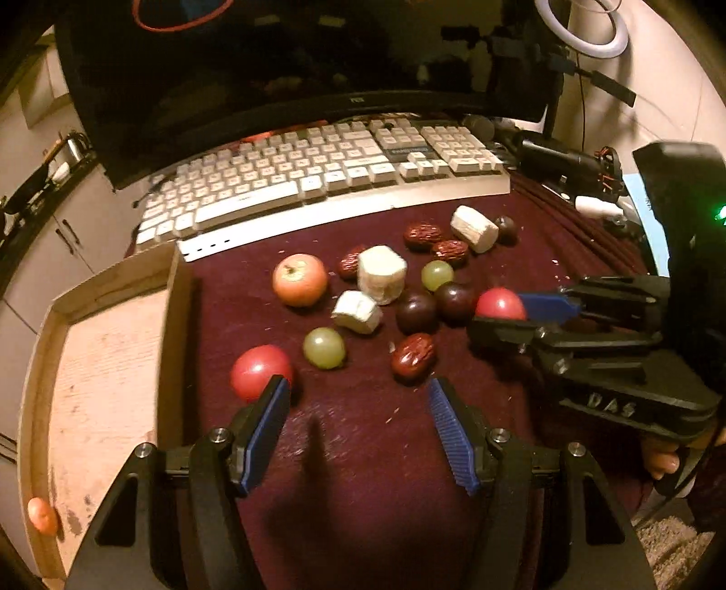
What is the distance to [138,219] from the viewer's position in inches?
11.55

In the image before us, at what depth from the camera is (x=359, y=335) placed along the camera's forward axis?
0.17 metres

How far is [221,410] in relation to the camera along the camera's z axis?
0.14 meters

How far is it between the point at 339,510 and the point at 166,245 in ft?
0.68

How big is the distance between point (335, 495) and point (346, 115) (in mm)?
378

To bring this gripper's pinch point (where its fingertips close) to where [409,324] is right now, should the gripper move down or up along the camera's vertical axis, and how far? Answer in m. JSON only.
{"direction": "up", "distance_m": 0.025}

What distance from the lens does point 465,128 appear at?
295 millimetres

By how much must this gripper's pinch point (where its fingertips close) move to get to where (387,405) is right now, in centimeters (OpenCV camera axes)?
(1.4, 1.6, 0.8)

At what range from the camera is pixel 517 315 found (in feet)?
0.45

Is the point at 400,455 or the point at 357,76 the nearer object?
the point at 400,455

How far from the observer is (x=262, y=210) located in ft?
0.75

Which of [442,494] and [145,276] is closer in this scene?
[442,494]

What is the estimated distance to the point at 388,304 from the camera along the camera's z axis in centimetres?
17.7

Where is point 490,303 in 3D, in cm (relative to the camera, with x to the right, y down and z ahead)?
(7.1, -0.2, 14.3)

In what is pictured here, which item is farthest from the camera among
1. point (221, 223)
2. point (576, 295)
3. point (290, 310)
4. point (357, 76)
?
point (357, 76)

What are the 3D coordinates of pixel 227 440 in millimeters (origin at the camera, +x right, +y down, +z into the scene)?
(-40, 40, 71)

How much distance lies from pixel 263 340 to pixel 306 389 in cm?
4.3

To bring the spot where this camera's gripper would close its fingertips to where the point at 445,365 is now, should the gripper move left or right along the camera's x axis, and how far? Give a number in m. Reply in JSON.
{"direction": "right", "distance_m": 0.048}

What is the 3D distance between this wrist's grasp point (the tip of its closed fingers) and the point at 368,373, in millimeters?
20

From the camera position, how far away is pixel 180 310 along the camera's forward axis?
0.16 metres

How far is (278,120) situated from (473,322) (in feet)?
1.03

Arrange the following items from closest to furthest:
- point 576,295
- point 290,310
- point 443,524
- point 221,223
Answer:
point 443,524, point 576,295, point 290,310, point 221,223

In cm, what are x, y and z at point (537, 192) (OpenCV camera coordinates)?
(20.4, -13.2, 25.6)

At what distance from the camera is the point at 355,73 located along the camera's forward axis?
0.25m

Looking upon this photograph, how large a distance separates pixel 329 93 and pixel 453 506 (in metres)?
0.40

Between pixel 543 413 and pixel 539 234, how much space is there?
0.554 ft
